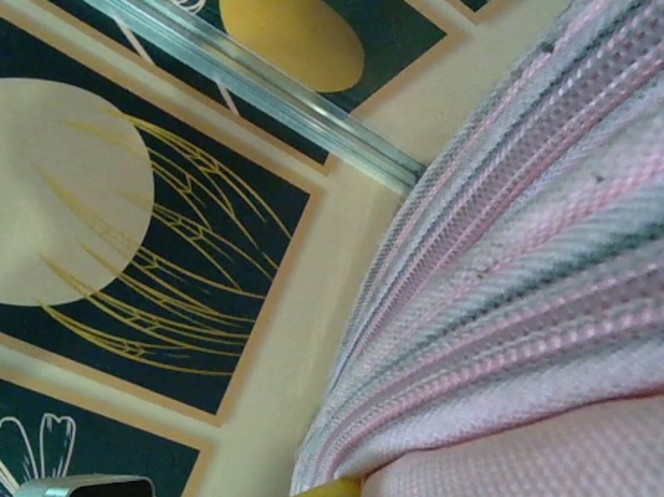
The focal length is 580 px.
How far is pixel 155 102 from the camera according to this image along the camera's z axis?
0.709 metres

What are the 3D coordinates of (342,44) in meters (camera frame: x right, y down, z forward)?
(0.012, -0.224, 0.661)

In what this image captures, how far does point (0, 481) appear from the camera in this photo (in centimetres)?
57.7

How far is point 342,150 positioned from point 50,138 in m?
0.353

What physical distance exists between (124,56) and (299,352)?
0.409 meters

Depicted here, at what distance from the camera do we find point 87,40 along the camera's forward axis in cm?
68.6

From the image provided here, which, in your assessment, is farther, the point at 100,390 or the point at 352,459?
the point at 100,390

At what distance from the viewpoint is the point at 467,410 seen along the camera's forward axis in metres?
0.072

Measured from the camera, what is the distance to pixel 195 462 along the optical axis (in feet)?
2.165

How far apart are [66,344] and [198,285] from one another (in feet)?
0.512

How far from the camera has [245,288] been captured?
720mm

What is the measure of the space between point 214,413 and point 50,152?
1.133 feet

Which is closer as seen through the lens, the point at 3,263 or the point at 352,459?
the point at 352,459

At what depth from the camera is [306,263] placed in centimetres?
75.8

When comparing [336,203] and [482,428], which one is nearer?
[482,428]

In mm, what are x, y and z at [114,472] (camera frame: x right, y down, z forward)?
(-238, 246, 623)

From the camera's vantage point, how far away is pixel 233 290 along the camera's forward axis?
28.09 inches

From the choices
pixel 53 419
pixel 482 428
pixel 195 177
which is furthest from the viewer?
pixel 195 177

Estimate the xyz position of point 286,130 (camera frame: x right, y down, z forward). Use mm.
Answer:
(-59, -154, 778)

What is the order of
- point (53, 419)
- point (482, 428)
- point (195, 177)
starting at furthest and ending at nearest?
point (195, 177) > point (53, 419) > point (482, 428)

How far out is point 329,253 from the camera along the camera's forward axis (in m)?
0.773

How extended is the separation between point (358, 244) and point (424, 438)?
71.8 cm

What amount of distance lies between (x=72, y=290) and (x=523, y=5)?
20.98 inches
